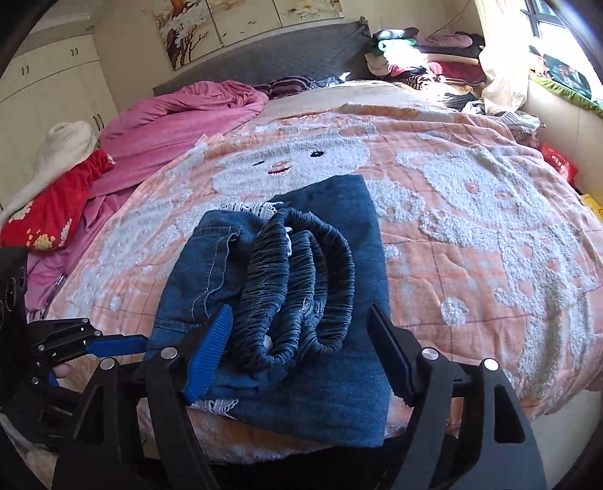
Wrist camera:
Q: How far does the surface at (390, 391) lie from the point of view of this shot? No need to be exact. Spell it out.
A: One hundred ten millimetres.
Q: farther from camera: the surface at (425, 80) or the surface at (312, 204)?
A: The surface at (425, 80).
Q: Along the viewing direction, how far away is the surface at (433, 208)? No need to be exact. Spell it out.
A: Two hundred ten millimetres.
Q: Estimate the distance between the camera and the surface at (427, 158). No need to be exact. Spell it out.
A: Two hundred ninety-five millimetres.
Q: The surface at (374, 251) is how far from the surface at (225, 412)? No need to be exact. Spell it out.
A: One hundred fifty-eight millimetres.
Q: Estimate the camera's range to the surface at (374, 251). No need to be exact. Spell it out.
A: One hundred seventy millimetres.
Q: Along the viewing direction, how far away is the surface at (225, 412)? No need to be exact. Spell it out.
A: One hundred eighteen millimetres.
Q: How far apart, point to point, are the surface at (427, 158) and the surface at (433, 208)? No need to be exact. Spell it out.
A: One hundred forty millimetres.
